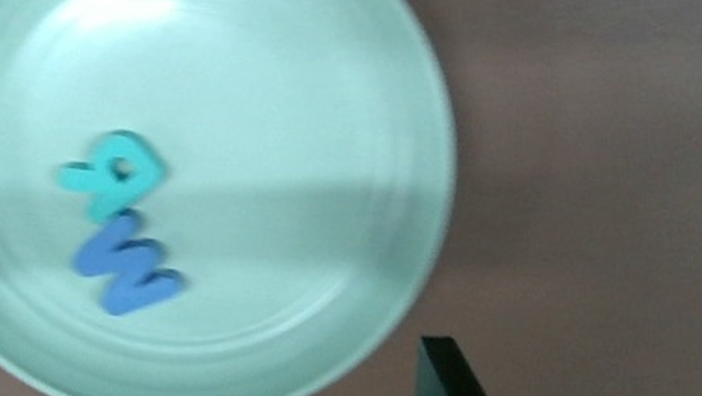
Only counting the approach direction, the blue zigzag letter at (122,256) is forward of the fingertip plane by 11 centimeters.
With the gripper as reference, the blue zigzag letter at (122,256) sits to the left.
